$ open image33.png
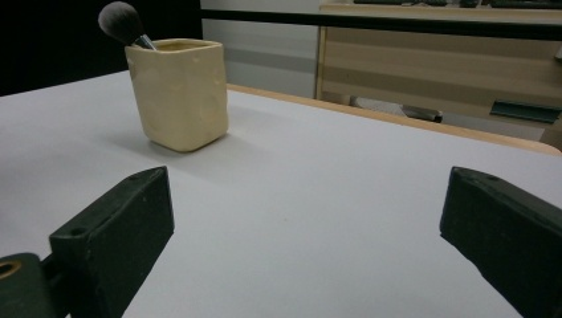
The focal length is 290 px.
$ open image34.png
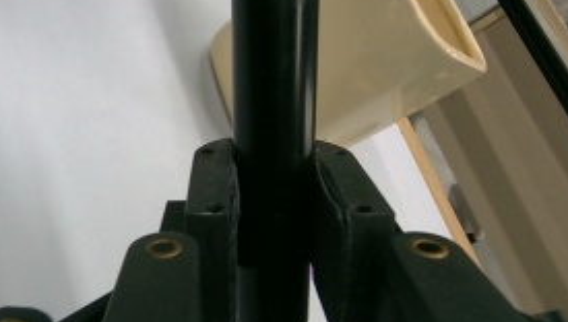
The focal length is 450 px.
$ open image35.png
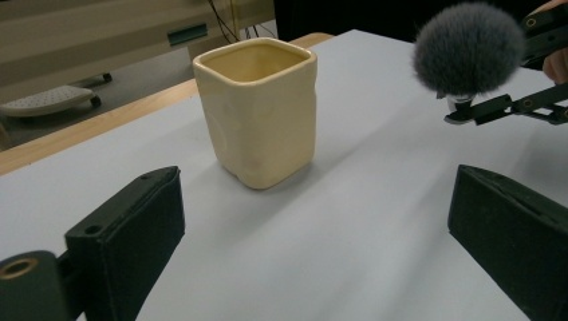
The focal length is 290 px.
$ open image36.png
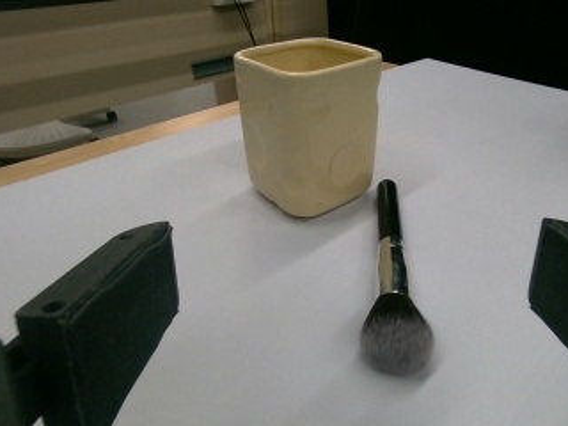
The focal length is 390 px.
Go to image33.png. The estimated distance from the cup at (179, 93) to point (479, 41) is 129 cm.
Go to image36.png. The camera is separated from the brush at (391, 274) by 21 cm.
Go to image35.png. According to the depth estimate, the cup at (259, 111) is 21 cm from the camera.
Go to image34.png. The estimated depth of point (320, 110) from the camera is 21 cm.
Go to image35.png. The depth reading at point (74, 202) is 27 cm.
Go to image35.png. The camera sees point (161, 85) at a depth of 185 cm.
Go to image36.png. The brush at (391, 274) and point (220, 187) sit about 18 cm from each other.
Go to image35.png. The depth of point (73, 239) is 6 cm.
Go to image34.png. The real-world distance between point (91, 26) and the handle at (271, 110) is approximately 16 cm.
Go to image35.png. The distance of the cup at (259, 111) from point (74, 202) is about 20 cm.
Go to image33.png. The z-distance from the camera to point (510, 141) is 41 cm.
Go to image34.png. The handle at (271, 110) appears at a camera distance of 8 cm.
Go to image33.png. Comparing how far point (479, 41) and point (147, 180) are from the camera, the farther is point (479, 41).
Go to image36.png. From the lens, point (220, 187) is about 34 cm away.
